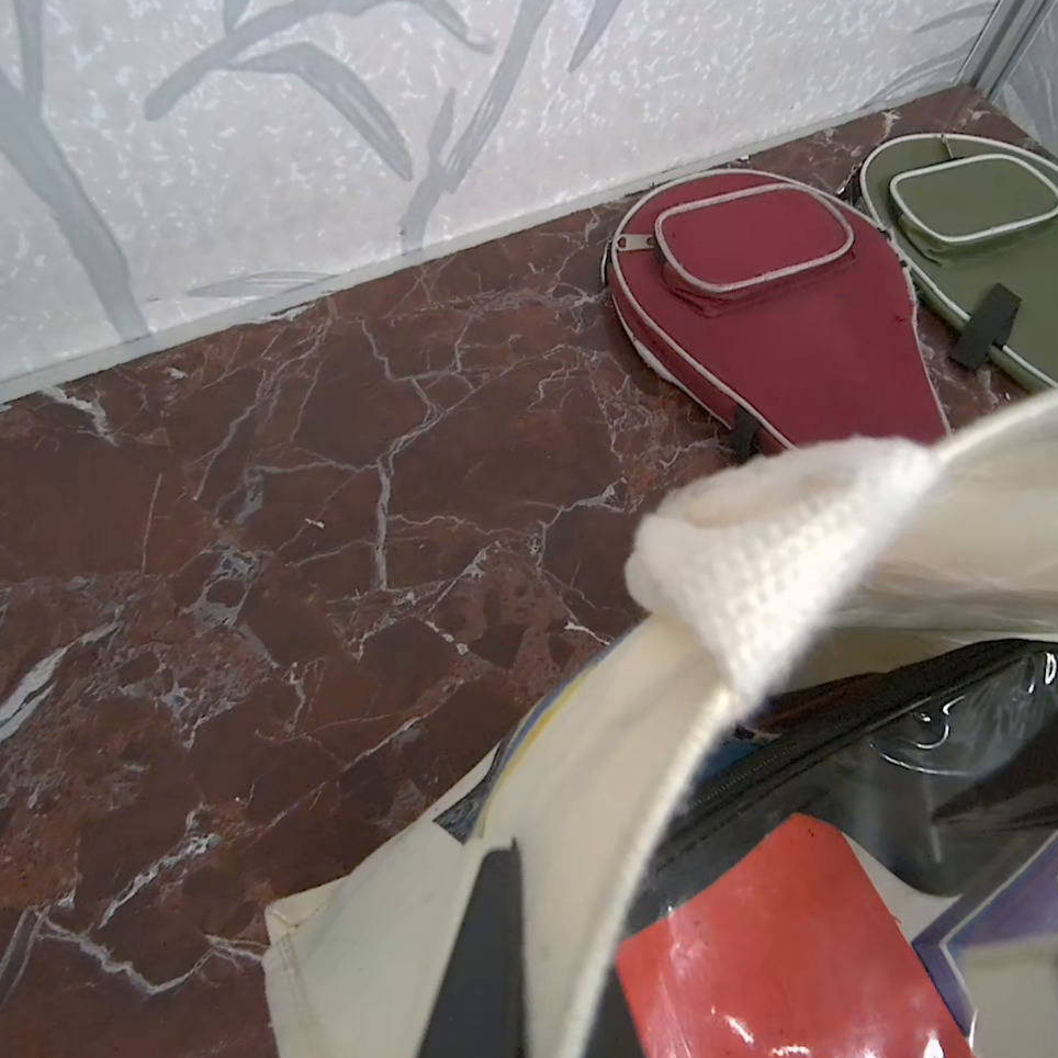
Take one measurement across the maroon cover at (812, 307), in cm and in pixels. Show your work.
Physical span ≈ 19.2 cm
Edges: (638, 351), (909, 284)
Apparent span = sqrt((909 - 638)^2 + (351 - 284)^2) = 279 px
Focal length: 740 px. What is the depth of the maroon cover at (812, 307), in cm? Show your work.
Depth = focal length * physical span / apparent span = 740 * 19.2 / 279 = 50.9 cm
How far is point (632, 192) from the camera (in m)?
0.610
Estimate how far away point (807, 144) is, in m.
0.652
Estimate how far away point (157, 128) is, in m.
0.419
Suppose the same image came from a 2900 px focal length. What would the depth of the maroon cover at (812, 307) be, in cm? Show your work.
Depth = focal length * physical span / apparent span = 2900 * 19.2 / 279 = 199.6 cm
